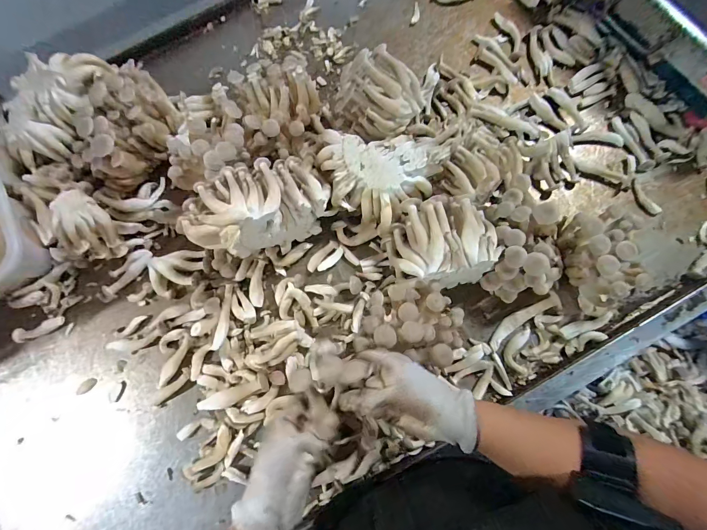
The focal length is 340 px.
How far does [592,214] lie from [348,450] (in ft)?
1.694

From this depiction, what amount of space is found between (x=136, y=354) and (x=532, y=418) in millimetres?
547

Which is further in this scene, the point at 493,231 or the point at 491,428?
the point at 493,231

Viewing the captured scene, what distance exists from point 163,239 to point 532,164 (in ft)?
2.036

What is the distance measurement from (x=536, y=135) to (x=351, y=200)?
34.6 cm

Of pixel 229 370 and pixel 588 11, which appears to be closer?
pixel 229 370

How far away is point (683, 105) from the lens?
1.849 ft

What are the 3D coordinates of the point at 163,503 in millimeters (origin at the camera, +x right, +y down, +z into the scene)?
(-271, 340, 488)

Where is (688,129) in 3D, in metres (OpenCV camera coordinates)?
(0.549, -0.222, 0.561)

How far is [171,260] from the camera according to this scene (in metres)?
0.537

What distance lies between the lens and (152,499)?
1.607 feet

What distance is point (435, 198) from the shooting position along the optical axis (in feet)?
1.531

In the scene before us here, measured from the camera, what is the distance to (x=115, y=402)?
1.718ft

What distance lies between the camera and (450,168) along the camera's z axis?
1.639ft

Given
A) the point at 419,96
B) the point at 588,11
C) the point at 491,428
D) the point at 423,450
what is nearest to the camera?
the point at 491,428

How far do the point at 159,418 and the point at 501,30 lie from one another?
34.82 inches

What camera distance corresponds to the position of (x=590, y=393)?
2.346 ft

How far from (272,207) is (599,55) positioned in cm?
64.2

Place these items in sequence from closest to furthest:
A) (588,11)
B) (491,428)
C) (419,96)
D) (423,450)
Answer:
(491,428), (423,450), (419,96), (588,11)

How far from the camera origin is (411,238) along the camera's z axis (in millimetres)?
480

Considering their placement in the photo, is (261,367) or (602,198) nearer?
(261,367)

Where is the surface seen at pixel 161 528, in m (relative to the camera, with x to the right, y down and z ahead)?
(-0.271, 0.371, 0.483)

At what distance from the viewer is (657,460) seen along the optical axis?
0.269 m
